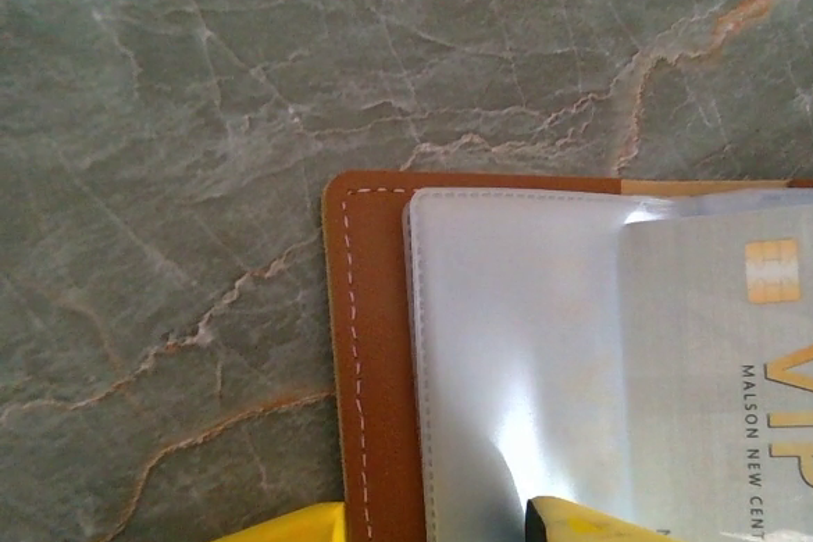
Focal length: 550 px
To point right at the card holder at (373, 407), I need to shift 0.012 meters left and 0.021 meters up.
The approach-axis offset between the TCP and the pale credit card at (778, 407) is 0.013 meters.
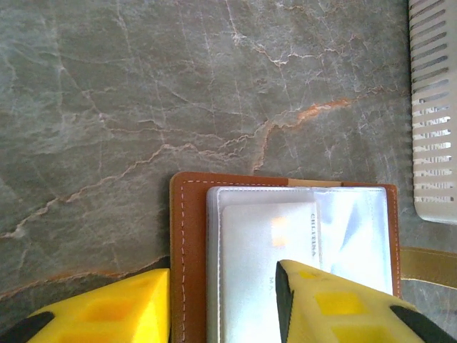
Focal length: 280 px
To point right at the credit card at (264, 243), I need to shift 0.013 meters right and 0.002 meters up.
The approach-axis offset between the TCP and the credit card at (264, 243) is 0.014 meters.
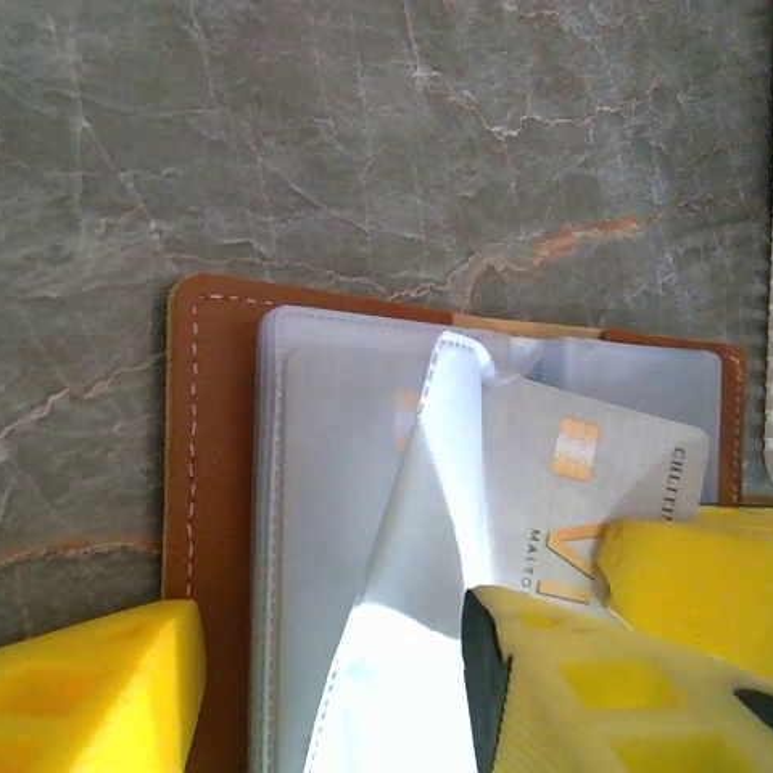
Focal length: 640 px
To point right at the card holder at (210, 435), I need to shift 0.018 meters left and 0.024 meters up.
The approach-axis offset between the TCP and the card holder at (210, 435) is 0.014 meters.
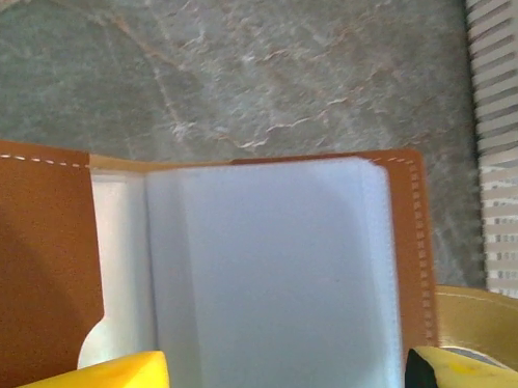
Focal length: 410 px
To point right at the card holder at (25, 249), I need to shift 0.056 meters left and 0.028 meters up.
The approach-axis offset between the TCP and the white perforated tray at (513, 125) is 0.145 meters.
